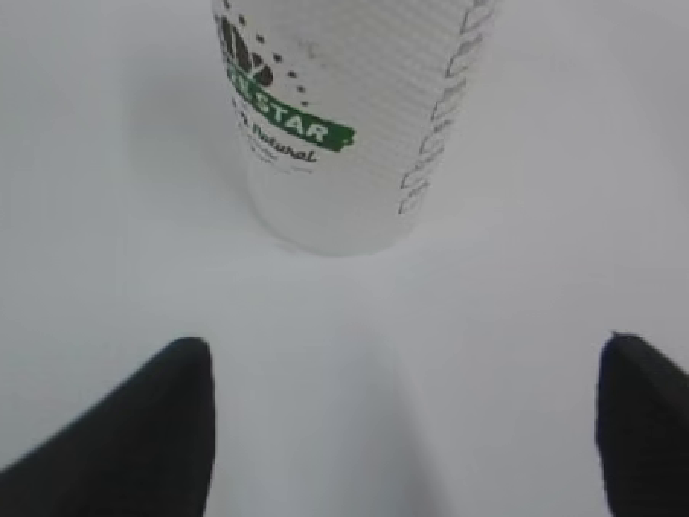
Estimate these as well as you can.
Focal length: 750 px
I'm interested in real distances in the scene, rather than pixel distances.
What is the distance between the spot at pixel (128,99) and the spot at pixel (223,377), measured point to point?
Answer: Just about 11.4 cm.
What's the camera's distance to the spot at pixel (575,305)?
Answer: 21.8 cm or so.
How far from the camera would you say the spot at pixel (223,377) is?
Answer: The spot at pixel (223,377) sits about 19.7 cm away.
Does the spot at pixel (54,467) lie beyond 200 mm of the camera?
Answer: no
